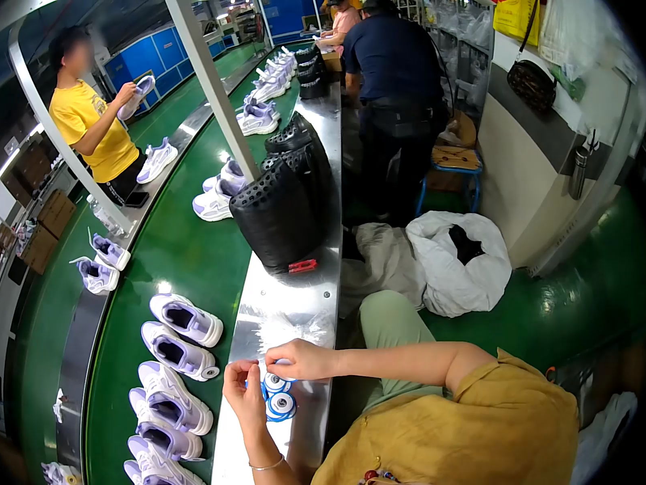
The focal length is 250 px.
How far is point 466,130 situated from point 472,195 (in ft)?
1.372

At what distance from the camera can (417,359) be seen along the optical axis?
0.325 metres

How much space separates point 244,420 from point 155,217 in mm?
907

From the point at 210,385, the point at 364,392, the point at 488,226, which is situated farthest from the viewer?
the point at 488,226

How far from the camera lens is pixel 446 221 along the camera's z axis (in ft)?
3.843

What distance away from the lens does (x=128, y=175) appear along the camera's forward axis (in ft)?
2.925

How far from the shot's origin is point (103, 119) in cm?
58.6

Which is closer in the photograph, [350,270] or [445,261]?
[445,261]

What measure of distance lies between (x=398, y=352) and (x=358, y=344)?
27.4cm

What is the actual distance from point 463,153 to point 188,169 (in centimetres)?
140.6

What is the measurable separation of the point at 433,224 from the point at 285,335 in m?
1.033

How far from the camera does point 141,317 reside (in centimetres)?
60.7

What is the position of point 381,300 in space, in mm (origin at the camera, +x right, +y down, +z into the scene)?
(139, 138, 567)

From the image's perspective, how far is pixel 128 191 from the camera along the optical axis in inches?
36.06

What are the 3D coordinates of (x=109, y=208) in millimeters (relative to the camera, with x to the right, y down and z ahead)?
(-824, -123, 689)

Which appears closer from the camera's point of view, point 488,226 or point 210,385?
point 210,385

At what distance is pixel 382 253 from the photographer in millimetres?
1156

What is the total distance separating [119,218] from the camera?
730mm

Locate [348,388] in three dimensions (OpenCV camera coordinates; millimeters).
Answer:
(76, 402, 597)

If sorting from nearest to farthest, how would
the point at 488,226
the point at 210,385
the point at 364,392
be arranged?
the point at 210,385 → the point at 364,392 → the point at 488,226

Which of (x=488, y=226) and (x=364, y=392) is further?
(x=488, y=226)

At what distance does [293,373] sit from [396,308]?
301 mm

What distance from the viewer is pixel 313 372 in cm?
33.2
